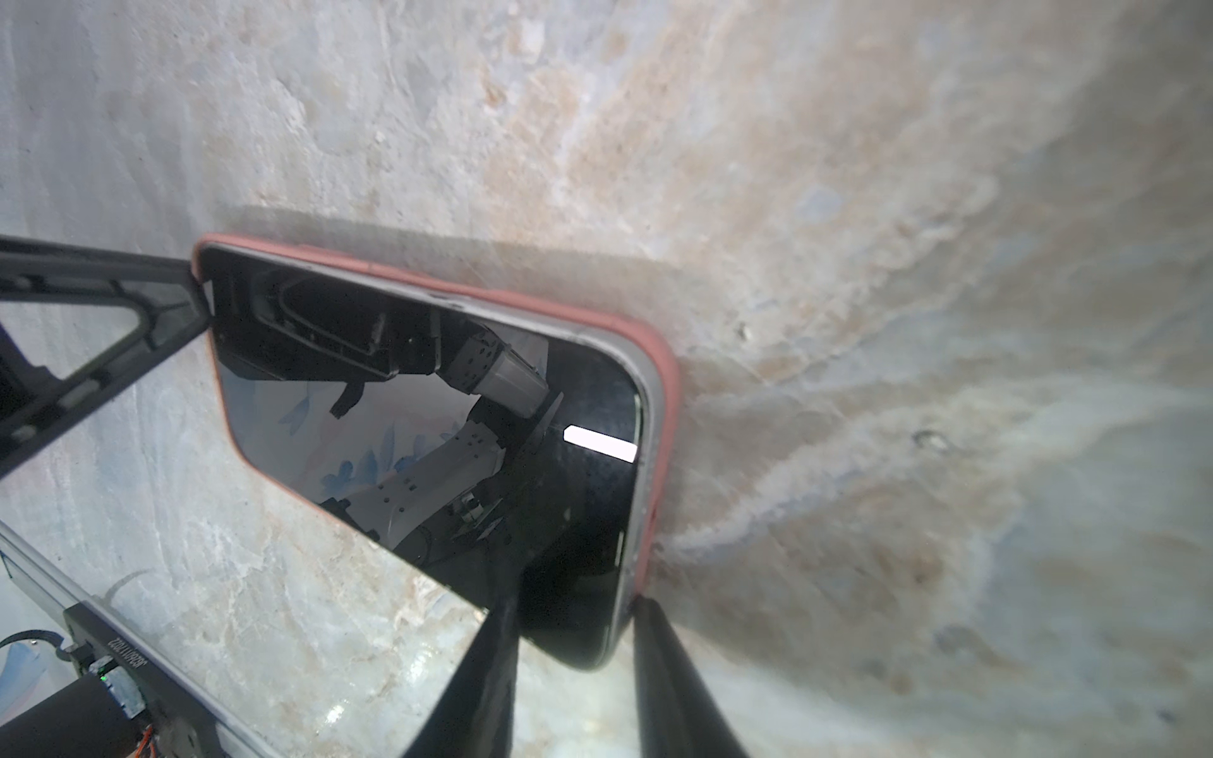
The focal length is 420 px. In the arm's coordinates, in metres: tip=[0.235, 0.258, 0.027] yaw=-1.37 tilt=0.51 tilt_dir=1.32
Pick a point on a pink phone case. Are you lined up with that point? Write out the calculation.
Pink phone case: at (667, 367)
Spot straight below the gripper: (576, 611)
Error right in the picture: about 0.016 m
Error up in the picture: about 0.054 m
Picture right, in the arm's axes = (cos(yaw), sin(yaw)) = (cos(-1.37), sin(-1.37)) = (0.199, -0.980)
Picture up, in the arm's axes = (-sin(yaw), cos(yaw)) = (0.980, 0.199)
Move = error right * picture right + error up * picture up = 0.016 * (0.199, -0.980) + 0.054 * (0.980, 0.199) = (0.056, -0.005) m
Goal = tip + move = (0.235, 0.258) + (0.056, -0.005) = (0.291, 0.253) m
Length of the move = sqrt(0.056^2 + (-0.005)^2) = 0.056 m
Lined up (within 0.02 m)? 0.056 >= 0.02, so no
